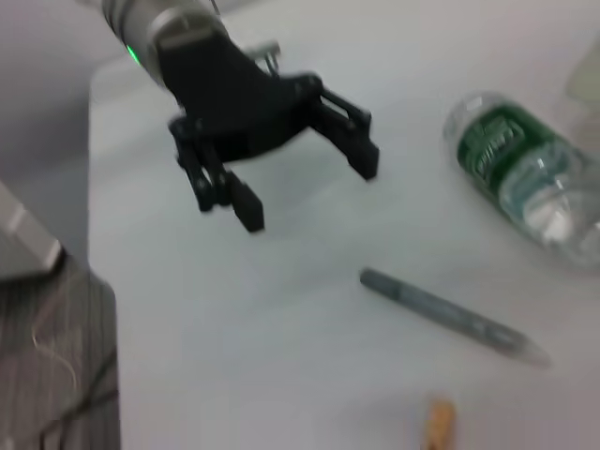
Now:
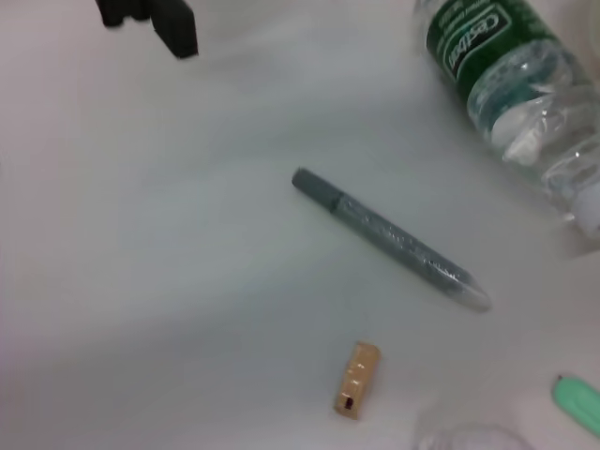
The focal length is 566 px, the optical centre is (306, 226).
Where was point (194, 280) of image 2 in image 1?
[284, 367]
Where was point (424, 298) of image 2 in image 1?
[487, 363]
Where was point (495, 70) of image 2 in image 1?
[517, 171]
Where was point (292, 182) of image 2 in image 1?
[361, 281]
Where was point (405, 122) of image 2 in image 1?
[449, 222]
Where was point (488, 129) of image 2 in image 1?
[520, 218]
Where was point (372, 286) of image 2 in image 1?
[439, 357]
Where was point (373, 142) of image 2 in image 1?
[424, 240]
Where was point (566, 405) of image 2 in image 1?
out of view
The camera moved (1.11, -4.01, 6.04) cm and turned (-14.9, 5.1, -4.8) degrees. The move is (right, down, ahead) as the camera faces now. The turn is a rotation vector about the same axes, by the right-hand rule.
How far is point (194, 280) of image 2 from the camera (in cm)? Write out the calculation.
Match in image 1: (284, 367)
Lens distortion: small
Without the rotation = (284, 367) rotated by (14.9, -5.1, 4.8) degrees = (229, 213)
Parallax in y = 213 − 280 = -67 px
Pixels from centre = 213 − 226 = -13 px
Depth = (focal length × move down − pixels from centre × move ahead) / parallax = (566 × (-4.01) − (-13) × 6.04) / (-67) = (-2269.66 − (-78.52)) / (-67) = -2191.14 / (-67) = 32.7 cm
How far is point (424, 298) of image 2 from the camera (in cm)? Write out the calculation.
Match in image 1: (487, 363)
Lens distortion: small
Without the rotation = (487, 363) rotated by (14.9, -5.1, 4.8) degrees = (423, 224)
Parallax in y = 224 − 298 = -74 px
Pixels from centre = 224 − 226 = -2 px
Depth = (focal length × move down − pixels from centre × move ahead) / parallax = (566 × (-4.01) − (-2) × 6.04) / (-74) = (-2269.66 − (-12.08)) / (-74) = -2257.58 / (-74) = 30.5 cm
